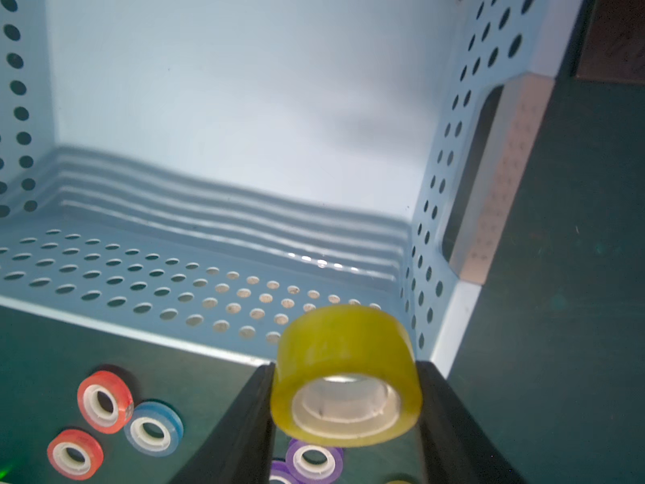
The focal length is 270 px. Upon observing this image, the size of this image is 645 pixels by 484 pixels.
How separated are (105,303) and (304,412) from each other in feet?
0.443

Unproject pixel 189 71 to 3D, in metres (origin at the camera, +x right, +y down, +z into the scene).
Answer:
(-0.088, -0.106, 0.181)

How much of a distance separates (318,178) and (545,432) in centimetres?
28.2

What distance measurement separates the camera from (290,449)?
0.260m

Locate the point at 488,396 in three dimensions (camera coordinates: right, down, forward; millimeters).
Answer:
(142, 123, 229)

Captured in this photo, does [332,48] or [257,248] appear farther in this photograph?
[257,248]

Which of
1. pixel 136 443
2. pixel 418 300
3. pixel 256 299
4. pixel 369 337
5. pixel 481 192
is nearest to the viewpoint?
pixel 369 337

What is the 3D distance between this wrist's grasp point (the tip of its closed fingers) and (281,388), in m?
0.025

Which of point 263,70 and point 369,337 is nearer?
point 369,337

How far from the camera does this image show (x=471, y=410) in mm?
235

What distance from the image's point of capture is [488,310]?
0.681 ft

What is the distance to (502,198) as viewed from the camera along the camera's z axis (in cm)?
10.9

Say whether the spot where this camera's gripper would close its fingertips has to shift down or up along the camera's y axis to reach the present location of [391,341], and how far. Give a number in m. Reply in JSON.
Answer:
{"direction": "up", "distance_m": 0.019}

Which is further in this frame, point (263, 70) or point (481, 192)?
point (263, 70)

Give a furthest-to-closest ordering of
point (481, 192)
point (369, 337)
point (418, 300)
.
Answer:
point (418, 300)
point (481, 192)
point (369, 337)

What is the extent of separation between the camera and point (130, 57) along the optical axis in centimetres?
18.2

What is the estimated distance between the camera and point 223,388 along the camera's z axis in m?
0.256

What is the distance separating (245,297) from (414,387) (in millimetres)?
134

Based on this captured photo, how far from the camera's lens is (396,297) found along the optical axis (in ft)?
0.651

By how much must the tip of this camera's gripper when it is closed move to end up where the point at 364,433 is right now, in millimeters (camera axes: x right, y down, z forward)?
(10, 13, -2)

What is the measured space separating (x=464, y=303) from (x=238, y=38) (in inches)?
7.73

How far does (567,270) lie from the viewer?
0.630 feet

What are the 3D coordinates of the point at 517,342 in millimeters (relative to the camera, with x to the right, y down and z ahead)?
(156, 75, 212)

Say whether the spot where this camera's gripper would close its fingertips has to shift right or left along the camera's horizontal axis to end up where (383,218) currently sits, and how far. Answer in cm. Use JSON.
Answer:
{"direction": "right", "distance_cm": 4.0}

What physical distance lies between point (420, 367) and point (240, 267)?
15.3 cm

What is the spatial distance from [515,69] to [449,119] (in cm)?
5.7

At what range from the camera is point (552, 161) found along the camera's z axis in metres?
0.173
